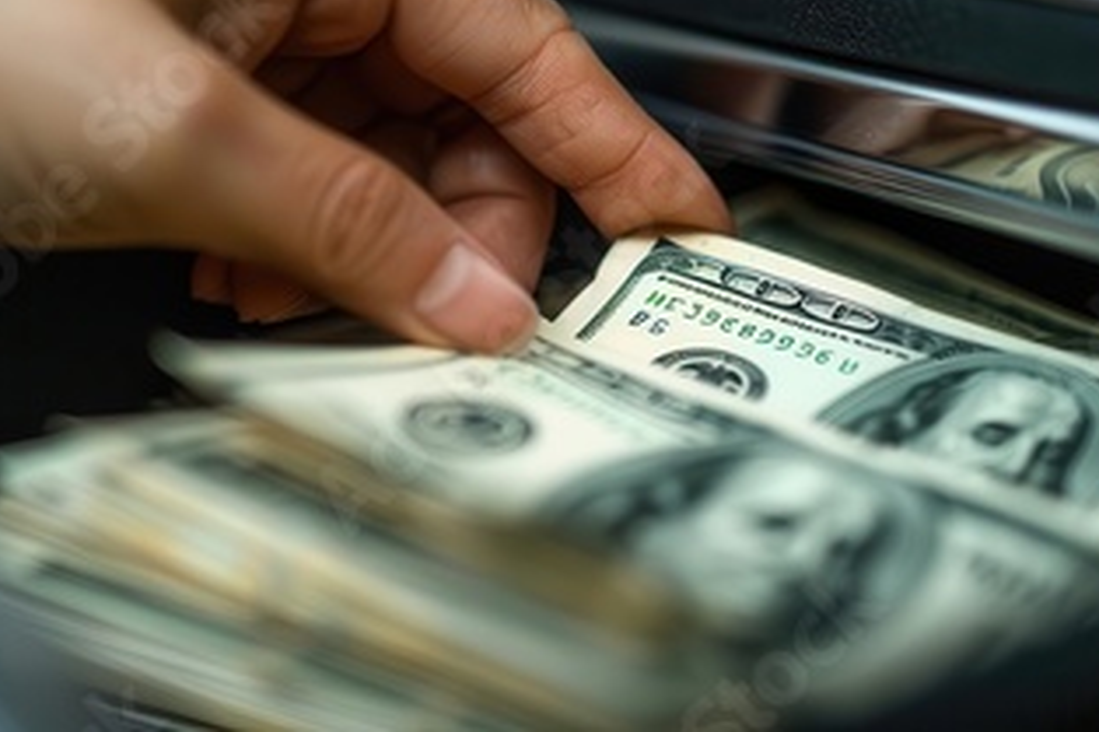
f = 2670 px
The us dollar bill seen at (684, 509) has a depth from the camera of 35.8 cm.
